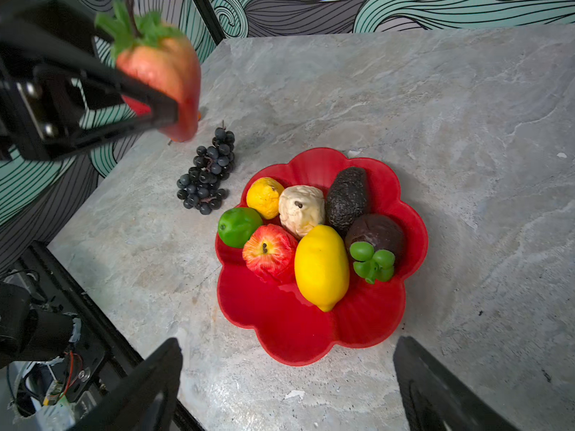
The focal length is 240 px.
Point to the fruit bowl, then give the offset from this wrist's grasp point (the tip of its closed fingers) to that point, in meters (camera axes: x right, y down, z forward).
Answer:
(286, 328), offset (0.000, 0.070, 0.180)

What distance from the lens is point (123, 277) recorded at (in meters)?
0.420

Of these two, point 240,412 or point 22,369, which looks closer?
point 240,412

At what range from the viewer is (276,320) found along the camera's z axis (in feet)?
0.934

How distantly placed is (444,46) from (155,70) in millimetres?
539

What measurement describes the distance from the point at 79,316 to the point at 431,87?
690 mm

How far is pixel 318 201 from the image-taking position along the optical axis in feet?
0.986

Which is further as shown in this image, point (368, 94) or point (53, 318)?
point (368, 94)

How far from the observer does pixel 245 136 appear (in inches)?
19.91

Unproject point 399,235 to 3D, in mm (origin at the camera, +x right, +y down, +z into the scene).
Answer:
(116, 19, 252)

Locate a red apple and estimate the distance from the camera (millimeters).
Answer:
(268,254), 281 millimeters

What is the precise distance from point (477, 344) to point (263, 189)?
10.99 inches

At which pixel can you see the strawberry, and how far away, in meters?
(160, 67), 0.137 meters

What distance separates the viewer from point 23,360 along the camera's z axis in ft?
1.086

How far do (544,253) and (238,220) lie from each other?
1.110 feet

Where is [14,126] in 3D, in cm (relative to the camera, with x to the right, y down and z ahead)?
(-14.9, -4.5, 12.8)

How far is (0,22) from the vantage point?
4.36 inches

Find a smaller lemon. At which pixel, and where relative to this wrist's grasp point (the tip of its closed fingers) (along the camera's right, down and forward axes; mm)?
[264, 197], offset (-30, -73, 229)

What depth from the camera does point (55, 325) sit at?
35.2 cm

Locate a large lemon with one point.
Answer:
(321, 267)

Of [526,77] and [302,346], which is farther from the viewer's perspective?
[526,77]

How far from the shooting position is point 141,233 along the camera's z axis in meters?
0.460
